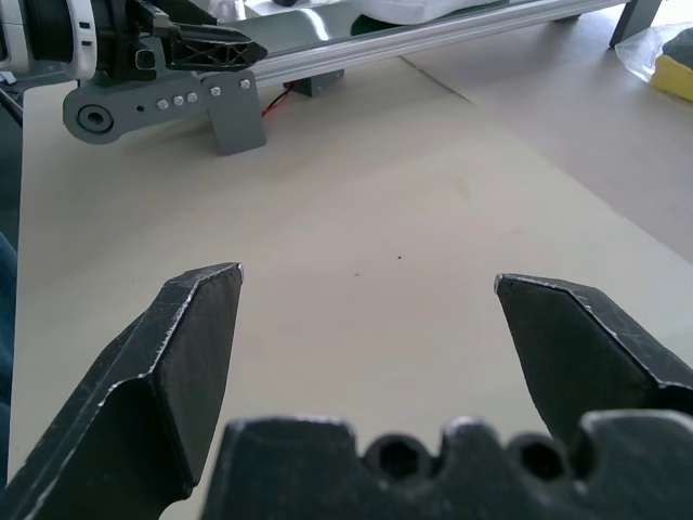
> What is the depth value of the point at (257, 140)? (in centimetres)
About 37.2 cm
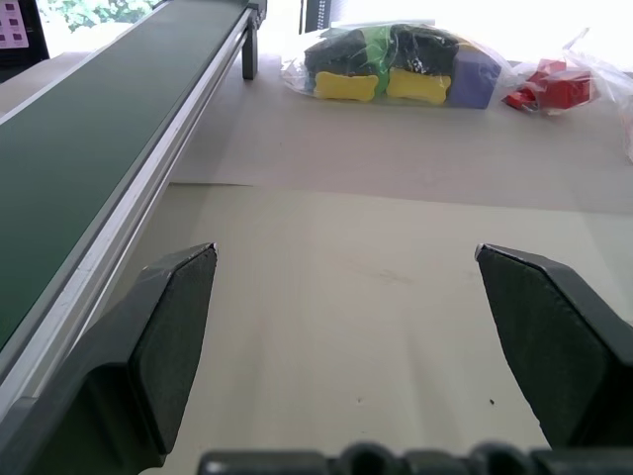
> What is the depth value of the point at (378, 214)? (in centimetres)
About 27.7 cm
